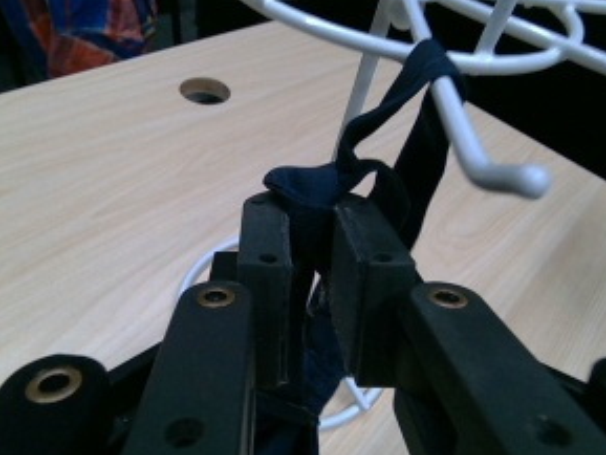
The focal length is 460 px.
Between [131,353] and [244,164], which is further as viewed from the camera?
[244,164]

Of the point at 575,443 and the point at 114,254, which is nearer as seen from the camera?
the point at 575,443

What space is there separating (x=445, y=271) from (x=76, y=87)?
354mm

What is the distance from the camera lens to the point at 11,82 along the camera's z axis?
1.275 meters

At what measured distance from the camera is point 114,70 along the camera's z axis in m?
0.432

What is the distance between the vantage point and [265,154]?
1.281 feet

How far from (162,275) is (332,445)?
14.1cm

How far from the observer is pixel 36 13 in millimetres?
836

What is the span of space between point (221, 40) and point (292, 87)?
116 millimetres

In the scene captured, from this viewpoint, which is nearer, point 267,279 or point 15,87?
point 267,279

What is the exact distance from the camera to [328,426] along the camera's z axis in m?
0.238

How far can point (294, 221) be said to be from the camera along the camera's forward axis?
0.102m

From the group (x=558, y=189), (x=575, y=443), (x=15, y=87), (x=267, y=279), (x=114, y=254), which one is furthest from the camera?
(x=15, y=87)

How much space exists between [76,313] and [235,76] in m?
0.308

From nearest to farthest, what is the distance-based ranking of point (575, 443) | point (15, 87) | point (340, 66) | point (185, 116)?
point (575, 443)
point (185, 116)
point (340, 66)
point (15, 87)

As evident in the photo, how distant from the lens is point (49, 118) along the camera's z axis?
360mm

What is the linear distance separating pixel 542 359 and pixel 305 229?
27.3 cm

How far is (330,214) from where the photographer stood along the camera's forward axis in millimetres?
104

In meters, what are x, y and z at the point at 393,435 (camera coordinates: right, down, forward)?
(0.048, 0.112, 0.247)

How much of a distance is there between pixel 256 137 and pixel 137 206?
0.134 m

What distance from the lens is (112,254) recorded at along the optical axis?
28.4 centimetres

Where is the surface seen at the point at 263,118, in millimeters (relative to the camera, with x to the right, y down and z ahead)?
(-38, -103, 428)

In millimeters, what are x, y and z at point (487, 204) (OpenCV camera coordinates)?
(164, -21, 418)
